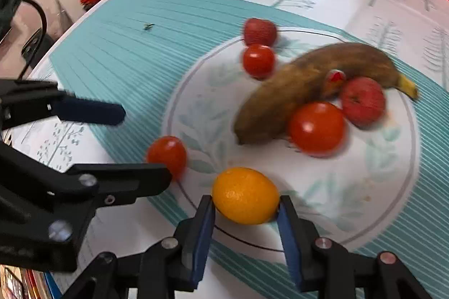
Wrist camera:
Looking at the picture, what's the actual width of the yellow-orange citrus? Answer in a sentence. It measures about 3.6 centimetres.
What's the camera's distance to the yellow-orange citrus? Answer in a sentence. I'd say 10.6 centimetres.
